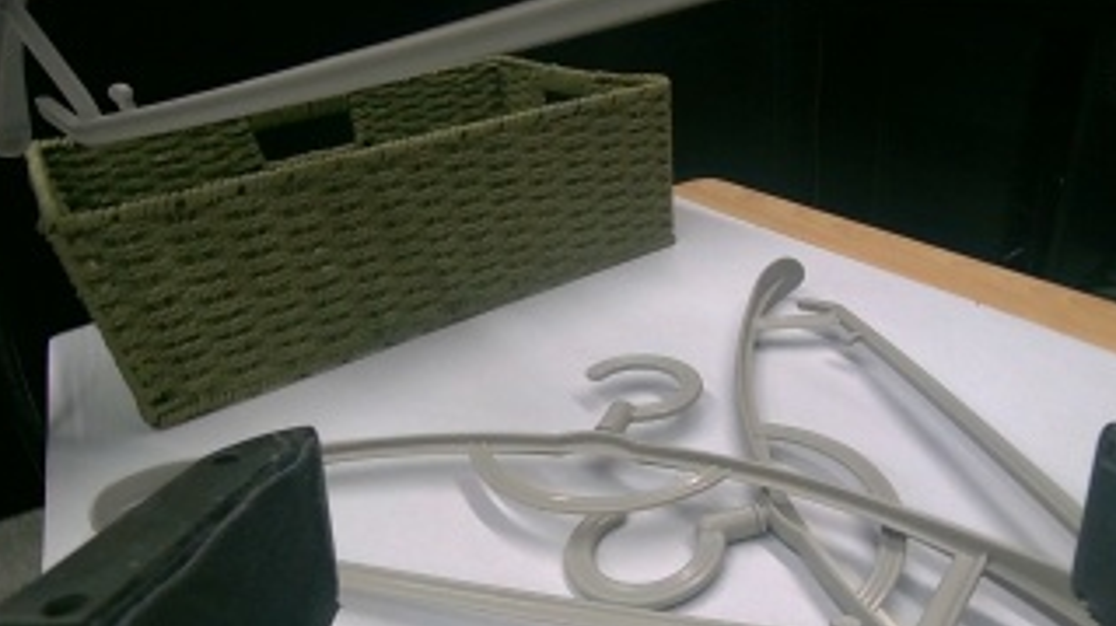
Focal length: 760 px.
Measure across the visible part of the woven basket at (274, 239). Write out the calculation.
Physical size ≈ 36.9 cm
Edges: (79, 288), (668, 181)
Size in the image = √((668 − 79)² + (288 − 181)²) = 599 px
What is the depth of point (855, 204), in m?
1.657
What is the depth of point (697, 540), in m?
0.304
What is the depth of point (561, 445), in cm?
35.0
